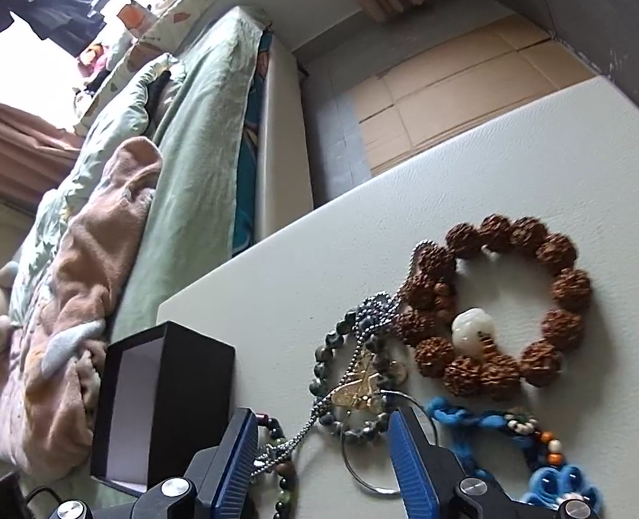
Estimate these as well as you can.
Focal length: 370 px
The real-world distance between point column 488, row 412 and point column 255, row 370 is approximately 0.155 meters.
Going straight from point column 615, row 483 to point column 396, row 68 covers 1.283 meters.
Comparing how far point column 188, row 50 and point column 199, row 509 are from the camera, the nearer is point column 199, row 509.
